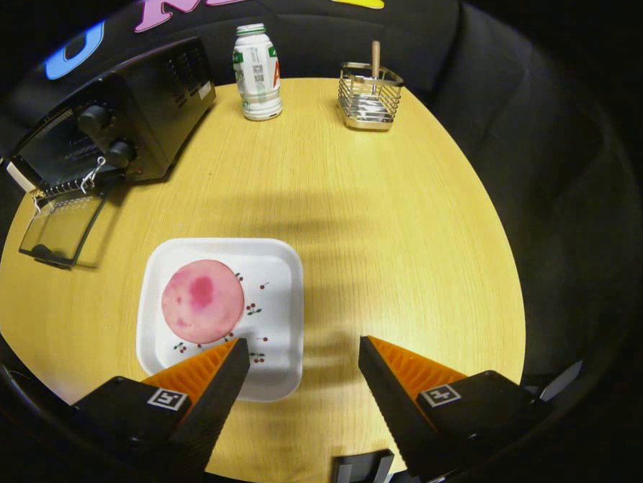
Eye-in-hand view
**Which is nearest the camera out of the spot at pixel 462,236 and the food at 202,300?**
the food at 202,300

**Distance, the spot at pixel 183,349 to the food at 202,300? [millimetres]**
approx. 61 mm

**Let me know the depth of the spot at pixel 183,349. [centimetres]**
approx. 17.2 cm

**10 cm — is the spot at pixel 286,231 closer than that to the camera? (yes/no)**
no

